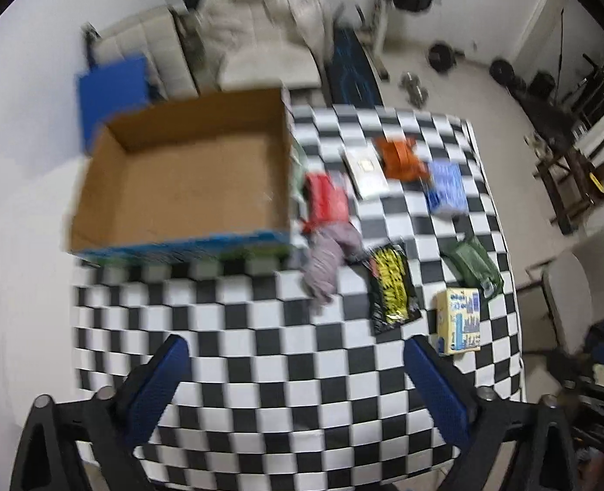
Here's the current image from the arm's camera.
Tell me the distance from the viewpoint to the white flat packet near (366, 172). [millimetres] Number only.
426
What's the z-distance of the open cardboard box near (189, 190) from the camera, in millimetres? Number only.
412
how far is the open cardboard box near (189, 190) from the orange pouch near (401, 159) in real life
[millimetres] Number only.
358
